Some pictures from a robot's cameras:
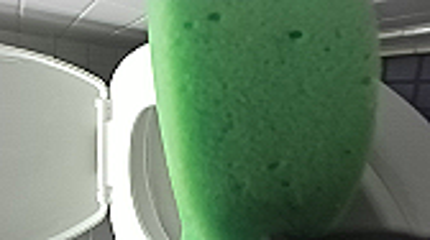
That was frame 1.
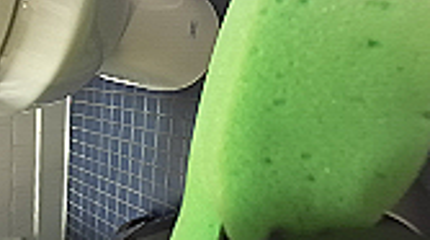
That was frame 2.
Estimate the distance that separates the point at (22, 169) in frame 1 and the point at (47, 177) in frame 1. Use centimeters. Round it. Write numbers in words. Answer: Five centimetres
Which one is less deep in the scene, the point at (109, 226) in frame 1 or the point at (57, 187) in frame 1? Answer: The point at (57, 187) in frame 1
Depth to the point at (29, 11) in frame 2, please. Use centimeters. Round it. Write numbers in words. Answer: Eighteen centimetres
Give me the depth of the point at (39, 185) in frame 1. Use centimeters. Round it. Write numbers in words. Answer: Forty-three centimetres
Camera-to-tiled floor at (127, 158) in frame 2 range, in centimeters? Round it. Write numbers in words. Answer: Seventy-two centimetres
